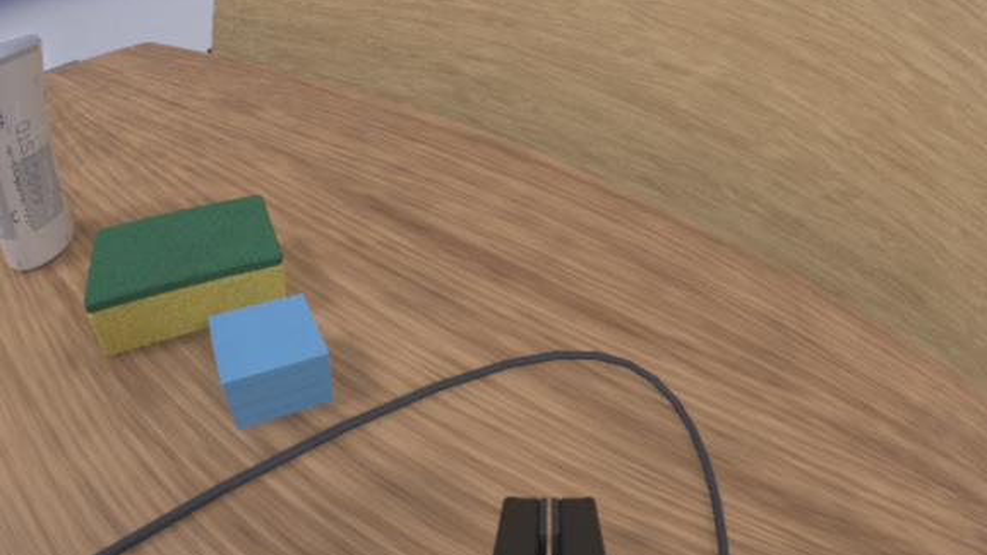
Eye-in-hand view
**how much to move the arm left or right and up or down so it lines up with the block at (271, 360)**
10.1 cm to the left, 3.9 cm up

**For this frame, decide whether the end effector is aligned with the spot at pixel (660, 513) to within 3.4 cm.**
Nope

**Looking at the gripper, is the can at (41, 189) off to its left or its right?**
Left

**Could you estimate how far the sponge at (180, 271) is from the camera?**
16.3 cm

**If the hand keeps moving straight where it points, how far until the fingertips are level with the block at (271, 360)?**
3.0 cm

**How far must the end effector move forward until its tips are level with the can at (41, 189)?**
3.5 cm

